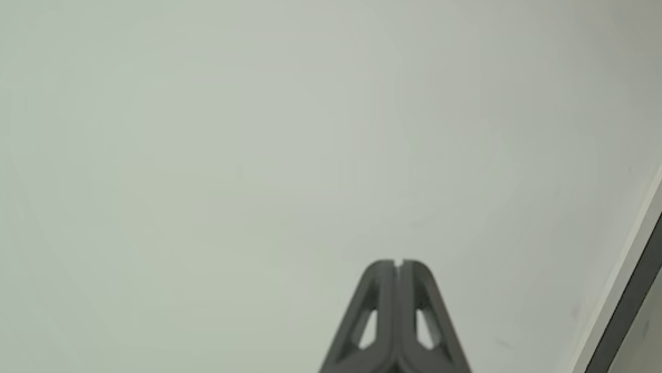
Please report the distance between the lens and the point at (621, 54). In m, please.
0.607 m
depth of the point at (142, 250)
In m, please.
0.763 m
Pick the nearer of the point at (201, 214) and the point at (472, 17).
the point at (472, 17)
